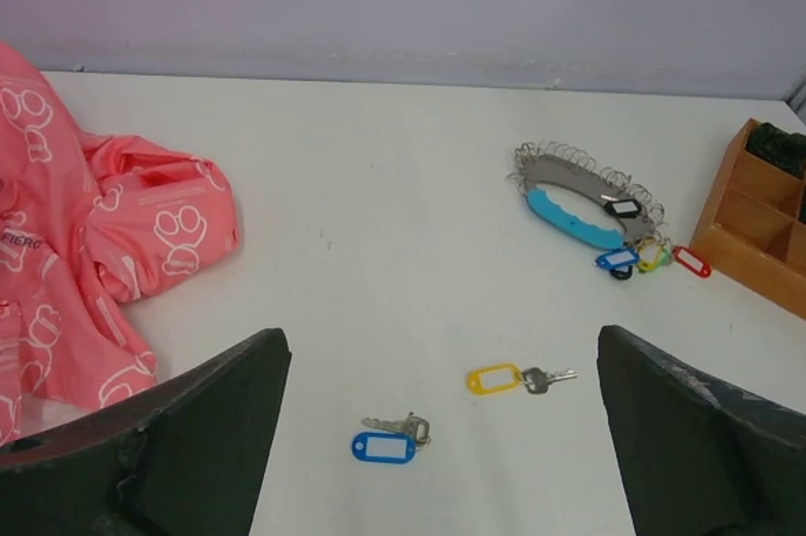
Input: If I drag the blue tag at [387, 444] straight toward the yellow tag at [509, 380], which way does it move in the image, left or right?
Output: right
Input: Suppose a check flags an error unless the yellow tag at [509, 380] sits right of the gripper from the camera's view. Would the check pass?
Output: yes
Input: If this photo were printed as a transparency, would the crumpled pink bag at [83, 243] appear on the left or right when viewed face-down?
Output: right
